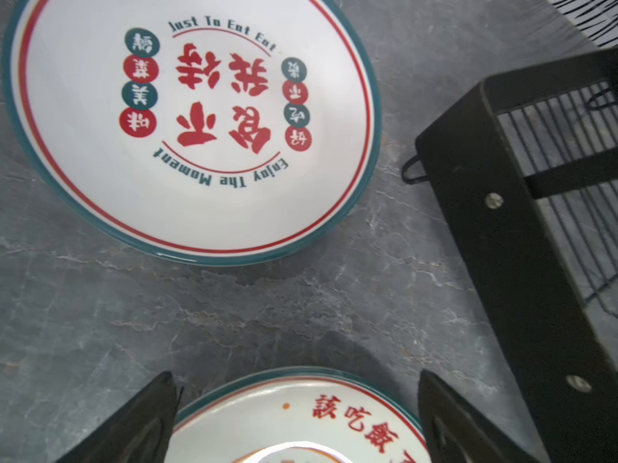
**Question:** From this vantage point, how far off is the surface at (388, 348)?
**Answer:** 6.7 in.

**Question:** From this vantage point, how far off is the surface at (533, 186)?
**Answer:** 5.2 in.

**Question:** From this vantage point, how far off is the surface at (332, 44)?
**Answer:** 7.3 in.

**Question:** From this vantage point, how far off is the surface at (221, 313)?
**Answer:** 5.6 in.

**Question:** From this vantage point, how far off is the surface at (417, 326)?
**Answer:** 7.1 in.

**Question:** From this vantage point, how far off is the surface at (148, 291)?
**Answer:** 5.3 in.

